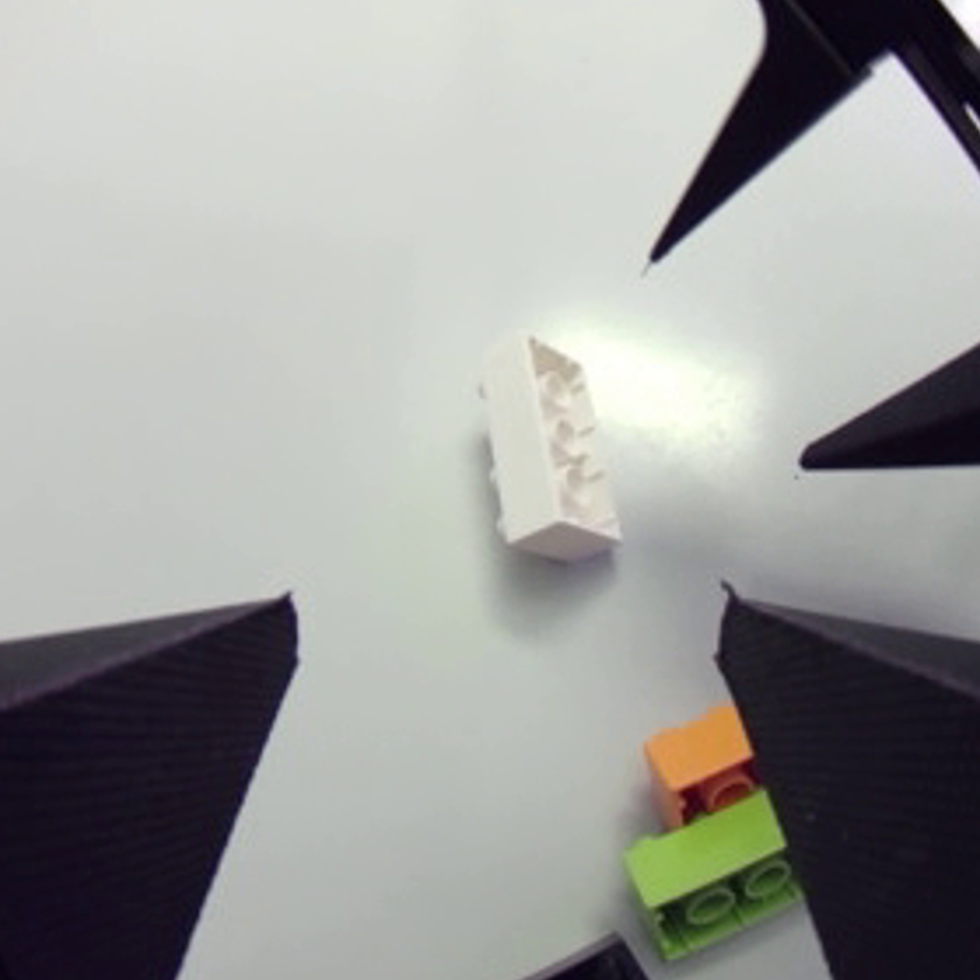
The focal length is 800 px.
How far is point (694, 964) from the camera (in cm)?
17.4
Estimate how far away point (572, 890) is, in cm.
18.8
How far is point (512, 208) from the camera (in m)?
0.32
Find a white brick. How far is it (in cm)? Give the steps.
Pixel: (558, 446)
Edges: (490, 458), (593, 440)
Size in the image = √((593 - 490)² + (458 - 440)²) = 105 px
Actual size ≈ 3.1 cm
Distance from the camera = focal length · actual size / size in the image = 800 · 3.1 / 105 = 23.6 cm
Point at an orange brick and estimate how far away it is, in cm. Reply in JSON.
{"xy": [705, 764], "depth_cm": 17.6}
